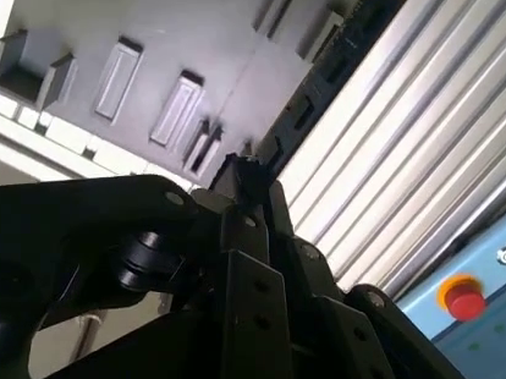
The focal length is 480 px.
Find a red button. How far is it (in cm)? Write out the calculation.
Location: (465, 302)
Endpoints: (447, 310), (482, 294)
Apparent size = √((482 - 447)² + (310 - 294)²) = 38 px
Real size ≈ 2.9 cm
Distance = focal length × real size / apparent size = 480 × 2.9 / 38 = 36.6 cm
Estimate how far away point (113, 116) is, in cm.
34.8
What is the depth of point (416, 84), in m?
0.350
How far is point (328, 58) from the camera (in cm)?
14.7
